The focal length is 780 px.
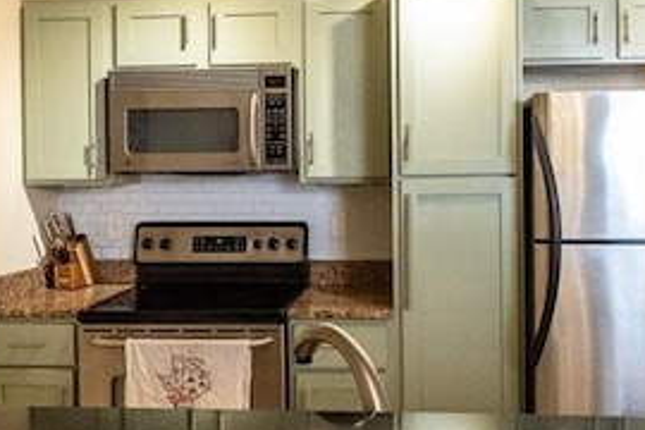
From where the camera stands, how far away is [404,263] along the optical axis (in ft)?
9.14

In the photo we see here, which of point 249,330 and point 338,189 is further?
point 338,189

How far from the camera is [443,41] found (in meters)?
2.73

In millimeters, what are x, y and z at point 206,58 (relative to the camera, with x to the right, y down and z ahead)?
(-455, -622, 3088)

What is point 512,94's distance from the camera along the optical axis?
270cm

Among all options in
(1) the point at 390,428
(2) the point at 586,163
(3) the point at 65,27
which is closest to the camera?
(1) the point at 390,428

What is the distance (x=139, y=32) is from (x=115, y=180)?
0.61 metres

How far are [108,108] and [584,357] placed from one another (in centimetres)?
199

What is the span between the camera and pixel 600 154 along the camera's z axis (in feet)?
8.10

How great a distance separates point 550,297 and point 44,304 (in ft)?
6.01

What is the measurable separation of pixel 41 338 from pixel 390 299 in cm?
129

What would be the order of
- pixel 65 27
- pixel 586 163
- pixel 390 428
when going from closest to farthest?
1. pixel 390 428
2. pixel 586 163
3. pixel 65 27

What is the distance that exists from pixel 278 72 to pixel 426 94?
0.61 meters

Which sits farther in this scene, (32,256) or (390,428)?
(32,256)

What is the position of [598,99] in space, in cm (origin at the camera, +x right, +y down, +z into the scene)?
(89, -37, 246)

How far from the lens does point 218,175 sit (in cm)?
331

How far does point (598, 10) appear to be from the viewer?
2915mm

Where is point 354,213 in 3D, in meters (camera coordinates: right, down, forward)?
(0.14, -0.01, 3.31)

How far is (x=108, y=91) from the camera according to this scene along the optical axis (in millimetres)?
3096

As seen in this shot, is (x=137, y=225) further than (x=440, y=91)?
Yes

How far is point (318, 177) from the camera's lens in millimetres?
3056

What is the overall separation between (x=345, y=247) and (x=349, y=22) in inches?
36.9

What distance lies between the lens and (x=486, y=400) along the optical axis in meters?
2.74
